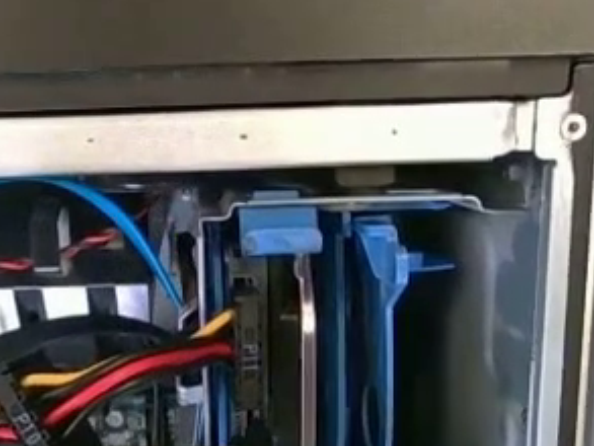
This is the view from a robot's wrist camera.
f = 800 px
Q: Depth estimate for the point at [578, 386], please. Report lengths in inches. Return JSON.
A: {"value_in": 6.7}
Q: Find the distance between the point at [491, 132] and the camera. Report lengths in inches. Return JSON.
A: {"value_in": 6.2}
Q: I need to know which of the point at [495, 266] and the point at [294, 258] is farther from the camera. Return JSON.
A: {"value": "point at [495, 266]"}
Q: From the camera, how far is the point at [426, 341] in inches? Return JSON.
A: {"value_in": 9.0}
